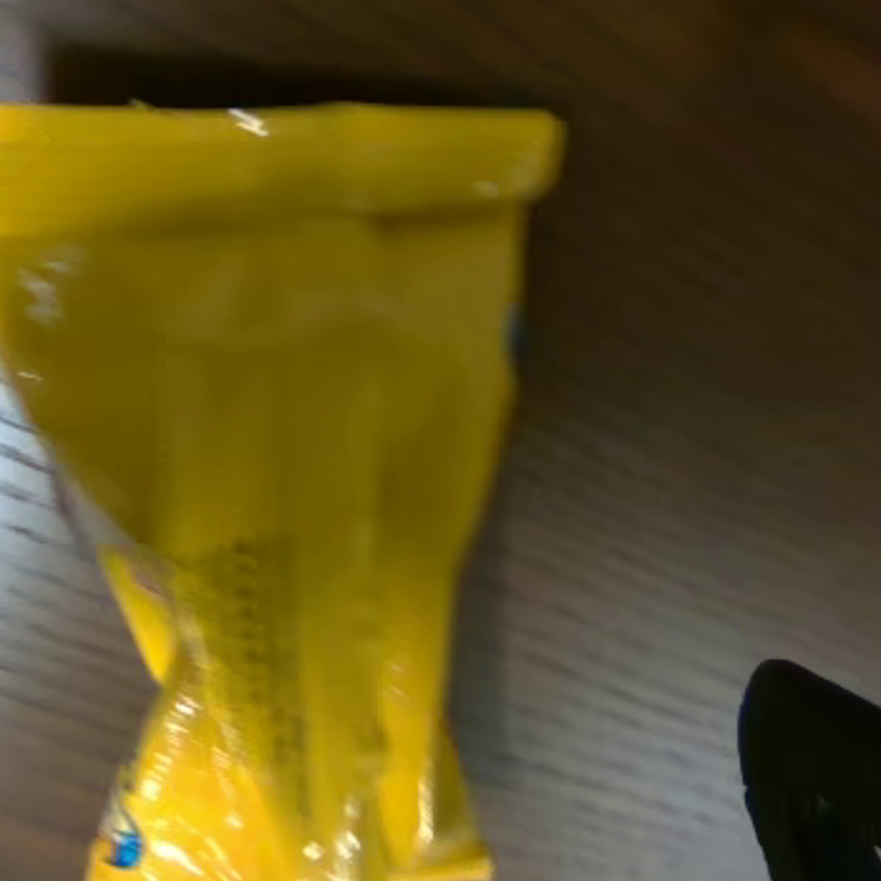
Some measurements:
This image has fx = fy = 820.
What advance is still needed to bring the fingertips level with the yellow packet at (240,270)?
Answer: Approx. 12 mm
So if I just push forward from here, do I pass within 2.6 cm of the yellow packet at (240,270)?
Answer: No
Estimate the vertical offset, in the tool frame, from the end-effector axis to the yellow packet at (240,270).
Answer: Up by 51 mm
